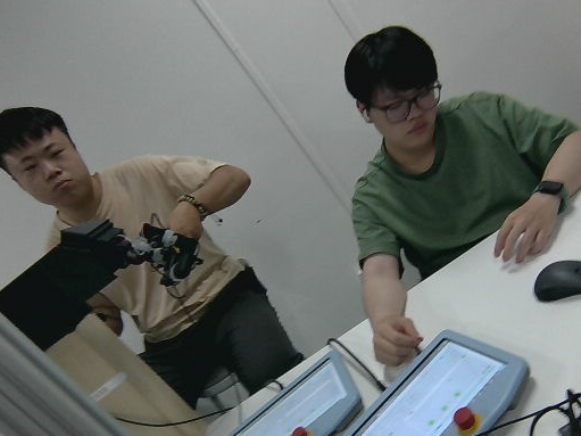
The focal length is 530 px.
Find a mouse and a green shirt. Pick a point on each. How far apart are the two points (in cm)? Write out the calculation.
Mouse: pixel (566, 278), depth ≈ 82.9 cm
Green shirt: pixel (496, 142), depth ≈ 119.4 cm
Gap in the image plane ≈ 30.3 cm
Depth gap = 119.4 − 82.9 = 36.5 cm
Straight-line distance = √(gap in the image plane² + depth gap²) = √(30.3² + 36.5²) = 47.4 cm
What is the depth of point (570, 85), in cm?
224.5
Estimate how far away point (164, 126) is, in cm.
216.9
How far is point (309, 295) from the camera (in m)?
2.503
